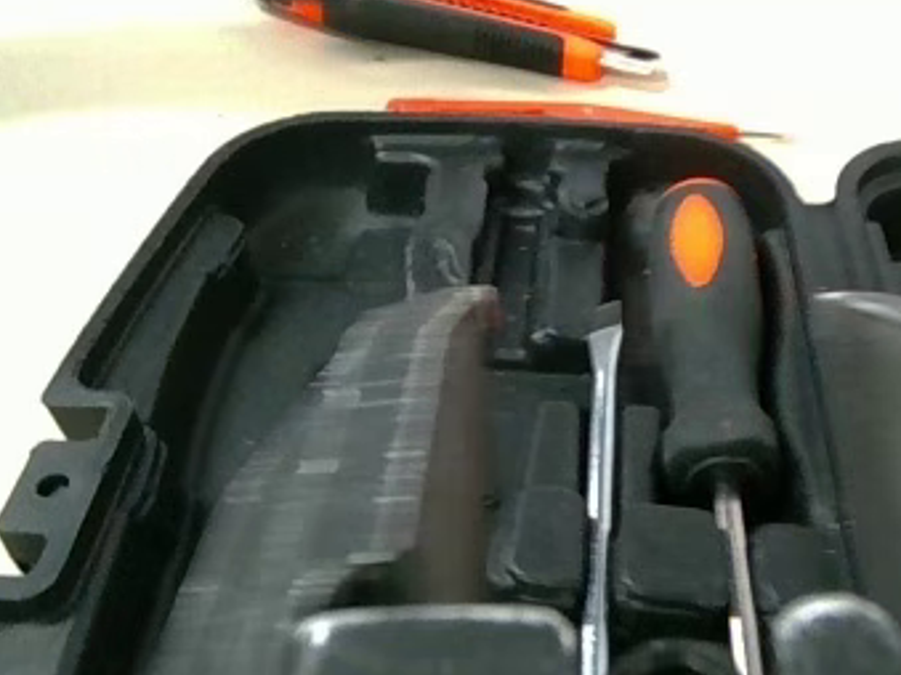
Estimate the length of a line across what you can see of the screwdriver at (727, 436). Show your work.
Actual span ~ 2.1 cm
Endpoints: (663, 442), (775, 433)
Apparent span = sqrt((775 - 663)**2 + (442 - 433)**2) = 112 px
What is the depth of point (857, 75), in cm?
36.3
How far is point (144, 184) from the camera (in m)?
0.286
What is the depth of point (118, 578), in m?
0.168
